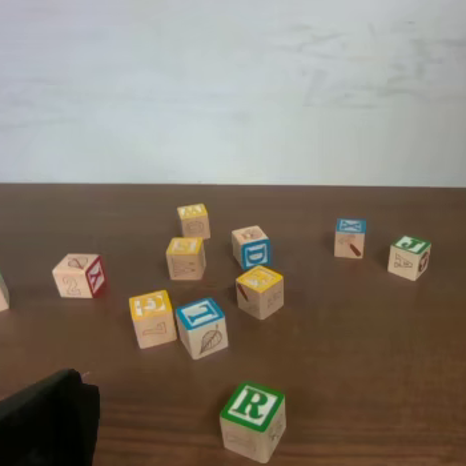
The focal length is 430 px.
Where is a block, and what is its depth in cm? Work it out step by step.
Position in the image: (253, 418)
Endpoints: (240, 453), (266, 387)
Apparent span = √((266 - 240)² + (453 - 387)²) = 71 px
Real span ≈ 4.1 cm
Distance = focal length · real span / apparent span = 430 · 4.1 / 71 = 24.8 cm
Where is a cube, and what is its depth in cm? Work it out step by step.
Position in the image: (258, 281)
Endpoints: (260, 266), (260, 318)
Apparent span = 318 - 266 = 52 px
Real span ≈ 4.5 cm
Distance = focal length · real span / apparent span = 430 · 4.5 / 52 = 37.2 cm
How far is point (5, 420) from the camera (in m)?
0.07
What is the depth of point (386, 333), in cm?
35.8
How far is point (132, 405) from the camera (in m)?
0.30
